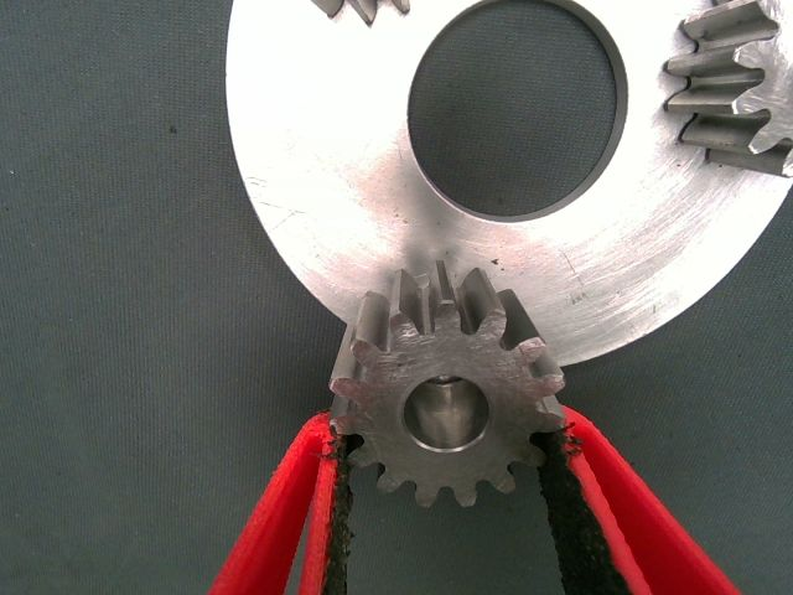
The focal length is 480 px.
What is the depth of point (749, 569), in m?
0.168
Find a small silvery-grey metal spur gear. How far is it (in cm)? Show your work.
Pixel: (444, 347)
Edge pixels: (362, 437), (535, 332)
Size in pixels = sqrt((535 - 362)**2 + (437 - 332)**2) = 202 px
True size ~ 3.4 cm
Depth = focal length * true size / size in pixels = 480 * 3.4 / 202 = 8.1 cm
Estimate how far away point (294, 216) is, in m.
0.120
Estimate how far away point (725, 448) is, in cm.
15.1
